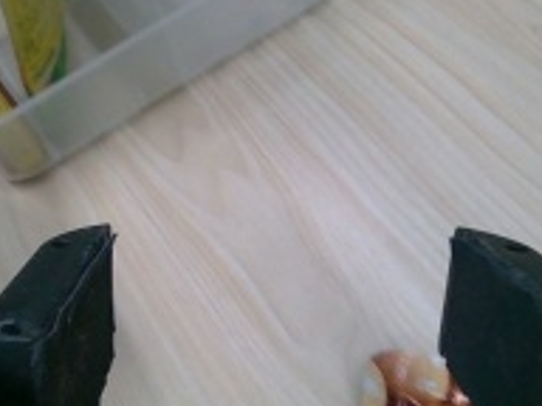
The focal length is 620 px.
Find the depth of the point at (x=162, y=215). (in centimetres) 28.6 centimetres
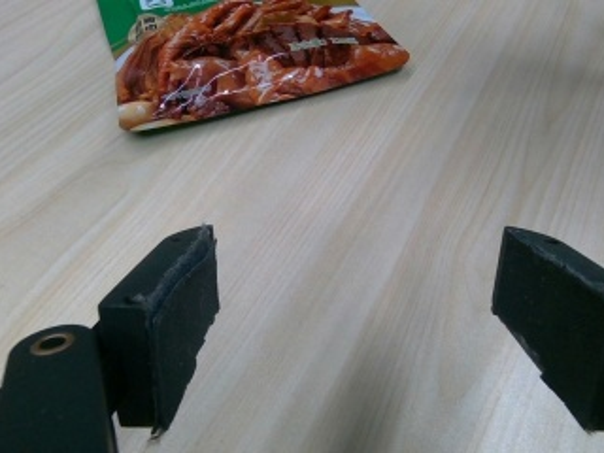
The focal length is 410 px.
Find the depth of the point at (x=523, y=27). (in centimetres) 25.6 centimetres
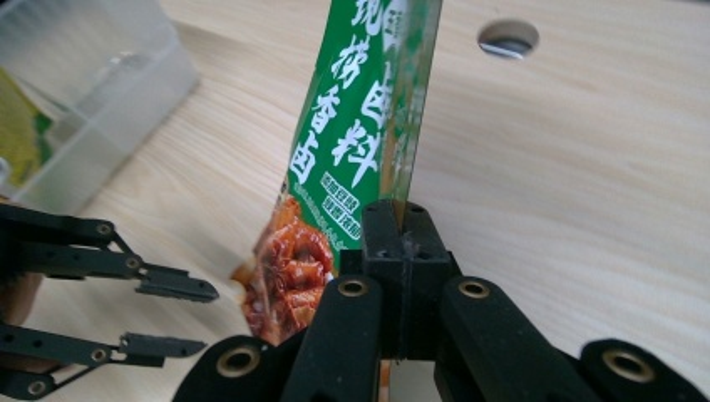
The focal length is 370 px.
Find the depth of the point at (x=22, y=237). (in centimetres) 17.6 centimetres
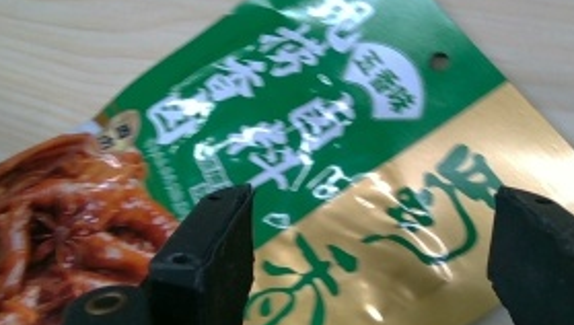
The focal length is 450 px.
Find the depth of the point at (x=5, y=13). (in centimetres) 26.6 centimetres
